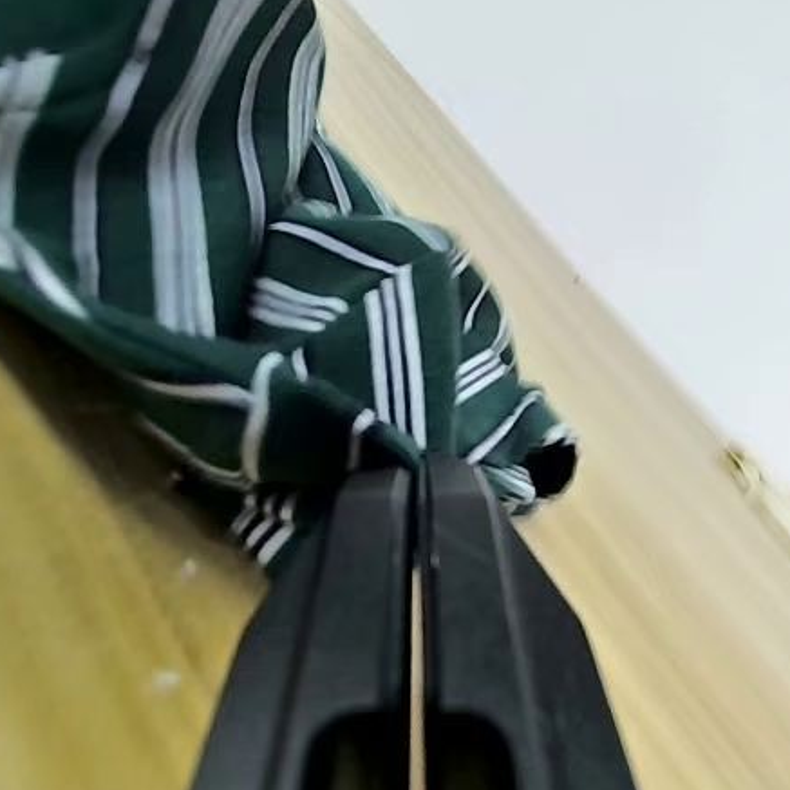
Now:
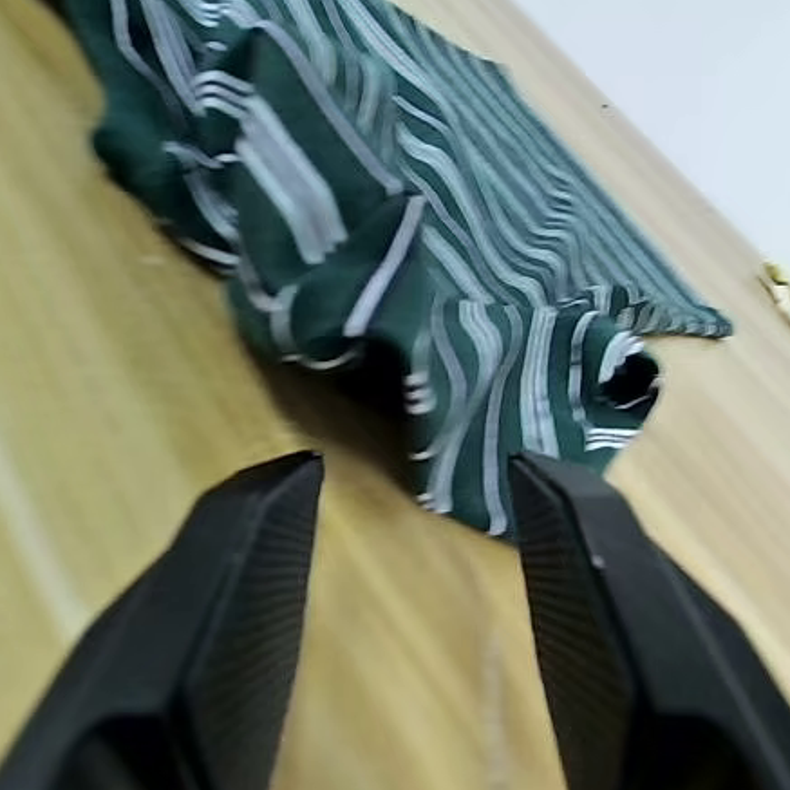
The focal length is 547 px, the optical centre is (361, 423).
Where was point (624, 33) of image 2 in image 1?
[585, 240]
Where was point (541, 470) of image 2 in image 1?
on the gripper
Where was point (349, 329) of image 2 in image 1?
moved
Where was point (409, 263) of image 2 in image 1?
moved
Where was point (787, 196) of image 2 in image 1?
[735, 408]
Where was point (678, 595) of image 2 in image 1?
on the gripper
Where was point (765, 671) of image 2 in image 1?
on the gripper
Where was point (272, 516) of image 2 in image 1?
on the gripper
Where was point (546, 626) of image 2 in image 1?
on the gripper
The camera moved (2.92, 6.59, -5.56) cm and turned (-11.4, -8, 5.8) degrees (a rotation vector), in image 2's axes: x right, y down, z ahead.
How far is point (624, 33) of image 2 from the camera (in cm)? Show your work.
Same point in image 1: (585, 240)
Lens distortion: small
With the camera's turn undone = (585, 240) rotated by (11.4, 8, -5.8) degrees = (680, 58)
Shift in x = 680 − 624 = 56 px
Pixels from centre = 680 − 361 = 319 px
Depth = (focal length × move right − pixels from centre × move ahead) / shift = (547 × 2.92 − 319 × (-5.56)) / 56 = (1597.24 − (-1773.64)) / 56 = 3370.88 / 56 = 60.2 cm
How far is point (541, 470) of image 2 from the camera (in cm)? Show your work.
Same point in image 1: it moves with the camera, so can't triangulate
Estimated depth ≈ 8.2 cm
